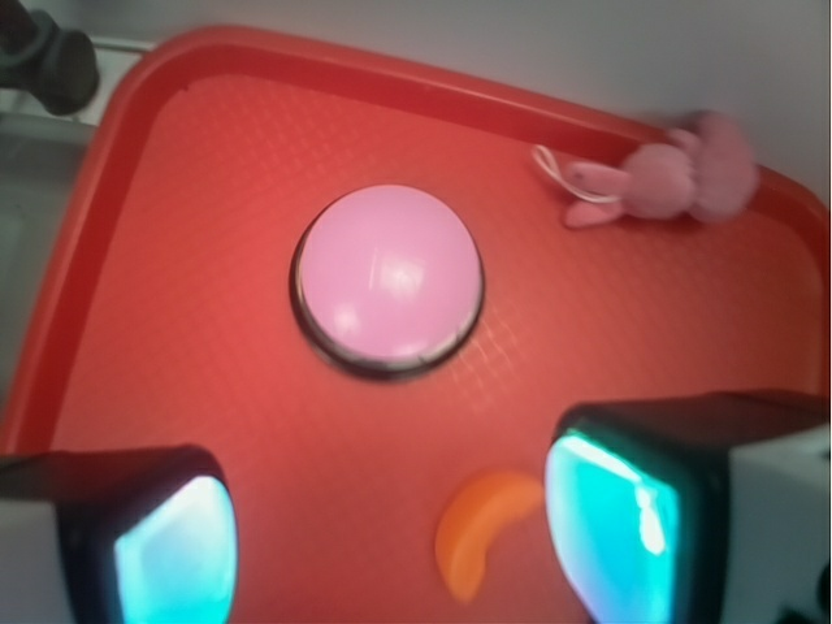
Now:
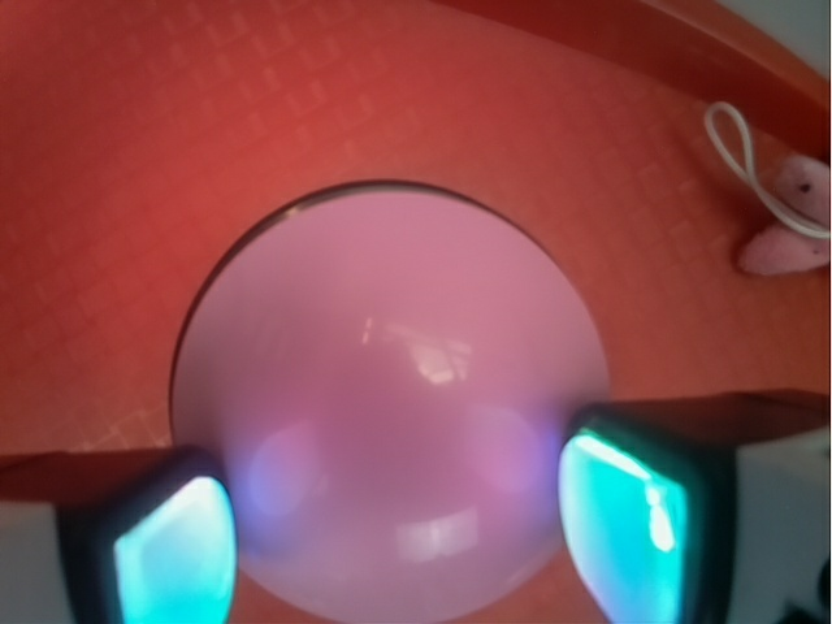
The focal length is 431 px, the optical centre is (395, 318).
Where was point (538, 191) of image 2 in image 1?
[455, 194]
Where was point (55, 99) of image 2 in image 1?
[213, 158]
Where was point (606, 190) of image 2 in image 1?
[490, 192]
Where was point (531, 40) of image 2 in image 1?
[448, 123]
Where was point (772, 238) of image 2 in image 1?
[578, 207]
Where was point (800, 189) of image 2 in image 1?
[576, 177]
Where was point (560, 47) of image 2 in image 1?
[463, 125]
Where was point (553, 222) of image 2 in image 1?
[463, 208]
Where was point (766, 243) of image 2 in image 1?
[576, 210]
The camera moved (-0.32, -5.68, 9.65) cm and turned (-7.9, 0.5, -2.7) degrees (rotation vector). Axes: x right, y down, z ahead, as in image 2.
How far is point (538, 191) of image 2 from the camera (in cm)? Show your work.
Same point in image 1: (455, 194)
Lens distortion: small
Corrected for the turn = (455, 194) rotated by (7.9, -0.5, 2.7) degrees = (462, 130)
Disparity in x = 462 - 538 = -76 px
Pixels from centre = 462 - 395 = 67 px
Depth = (focal length · move right - pixels from centre · move ahead) / disparity = (431 · (-0.32) - 67 · 9.65) / (-76) = (-137.92 - 646.55) / (-76) = -784.47 / (-76) = 10.3 cm
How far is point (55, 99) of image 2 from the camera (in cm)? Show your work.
Same point in image 1: (213, 158)
Lens distortion: too large to triangulate
Depth by eye ≈ 9.5 cm
